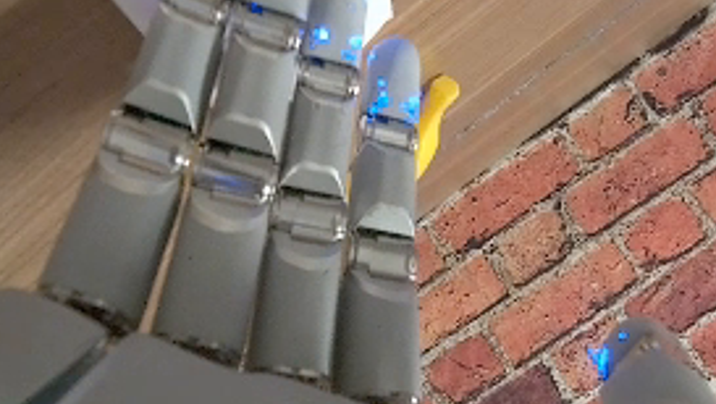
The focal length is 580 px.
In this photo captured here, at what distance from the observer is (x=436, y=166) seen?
0.547 metres

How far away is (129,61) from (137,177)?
0.269 feet

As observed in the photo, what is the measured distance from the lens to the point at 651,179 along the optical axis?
717 mm

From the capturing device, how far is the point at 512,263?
72.1 cm

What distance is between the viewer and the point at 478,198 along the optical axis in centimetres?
74.0

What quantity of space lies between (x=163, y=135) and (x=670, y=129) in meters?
0.752

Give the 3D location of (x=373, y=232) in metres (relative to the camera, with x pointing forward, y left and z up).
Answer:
(0.114, -0.003, -0.006)

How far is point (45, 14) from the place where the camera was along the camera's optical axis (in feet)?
0.441

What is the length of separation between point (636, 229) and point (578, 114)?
0.488 ft

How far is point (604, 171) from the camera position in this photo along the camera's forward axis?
0.726 m

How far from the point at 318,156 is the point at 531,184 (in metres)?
0.662

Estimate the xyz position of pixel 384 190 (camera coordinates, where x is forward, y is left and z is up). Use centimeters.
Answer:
(11.9, -0.5, 0.2)

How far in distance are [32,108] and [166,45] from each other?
0.074 meters

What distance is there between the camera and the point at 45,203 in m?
0.196

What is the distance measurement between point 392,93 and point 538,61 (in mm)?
365

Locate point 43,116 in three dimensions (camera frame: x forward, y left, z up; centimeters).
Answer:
(16.1, 8.7, 2.1)

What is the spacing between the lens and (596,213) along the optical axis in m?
0.719

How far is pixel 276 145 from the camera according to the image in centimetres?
10.7
